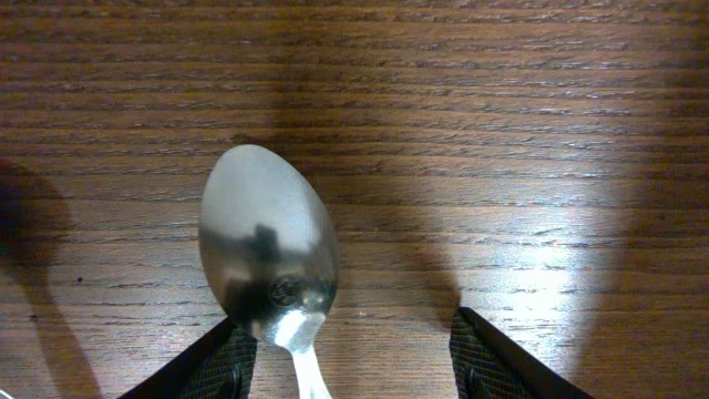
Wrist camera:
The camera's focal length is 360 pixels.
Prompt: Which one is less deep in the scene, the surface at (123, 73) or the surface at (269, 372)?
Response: The surface at (123, 73).

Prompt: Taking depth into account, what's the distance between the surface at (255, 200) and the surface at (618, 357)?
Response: 11.6 centimetres.

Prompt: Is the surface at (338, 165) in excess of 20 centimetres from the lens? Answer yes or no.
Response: No.

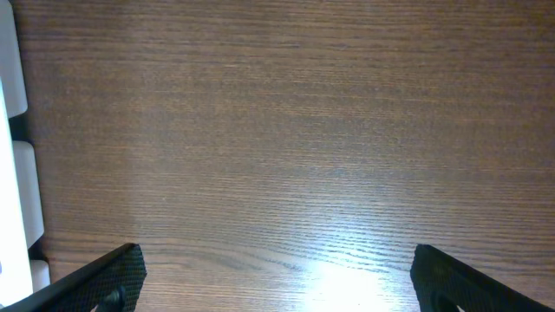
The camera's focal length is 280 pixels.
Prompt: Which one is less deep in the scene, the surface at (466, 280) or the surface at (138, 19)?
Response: The surface at (466, 280).

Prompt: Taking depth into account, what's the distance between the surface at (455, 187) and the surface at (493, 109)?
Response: 6.7 centimetres.

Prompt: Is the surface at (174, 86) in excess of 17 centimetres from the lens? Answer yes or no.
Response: Yes.

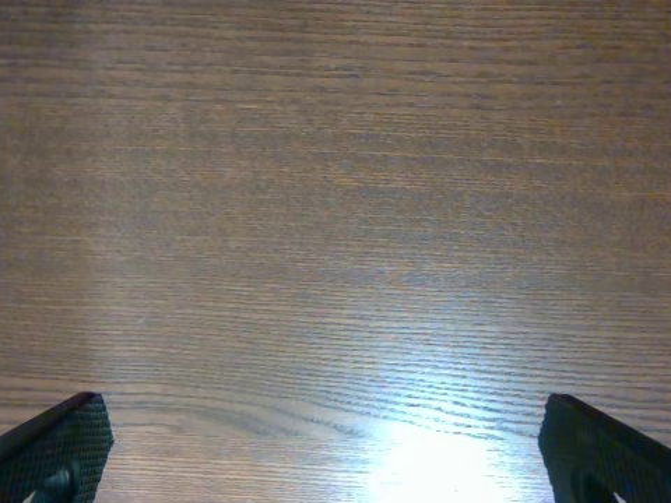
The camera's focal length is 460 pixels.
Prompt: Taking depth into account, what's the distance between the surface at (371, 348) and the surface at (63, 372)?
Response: 16.4 centimetres.

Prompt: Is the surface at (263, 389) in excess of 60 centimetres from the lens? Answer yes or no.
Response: No.

